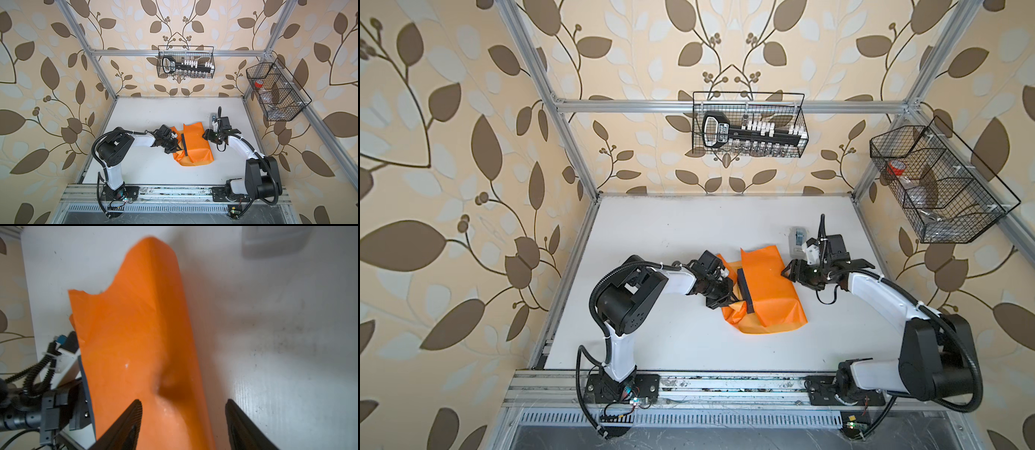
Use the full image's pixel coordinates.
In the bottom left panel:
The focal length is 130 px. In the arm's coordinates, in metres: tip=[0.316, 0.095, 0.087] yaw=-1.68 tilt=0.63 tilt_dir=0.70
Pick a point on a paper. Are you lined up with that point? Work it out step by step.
Paper: pixel (135, 342)
Where the gripper would land if lowered vertically: (185, 402)
Gap right in the picture: about -0.049 m
Gap up in the picture: about 0.043 m
Picture right, in the arm's axes = (cos(yaw), sin(yaw)) = (cos(-1.68), sin(-1.68)) = (-0.109, -0.994)
Picture up, in the arm's axes = (-sin(yaw), cos(yaw)) = (0.994, -0.109)
Move = gap right * picture right + gap up * picture up = -0.049 * (-0.109, -0.994) + 0.043 * (0.994, -0.109) = (0.048, 0.044) m
Goal = tip + move = (0.316, 0.095) + (0.048, 0.044) = (0.364, 0.139) m
Distance to move = sqrt(0.048^2 + 0.044^2) = 0.065 m
Lined up (within 0.02 m)? 0.065 >= 0.02, so no
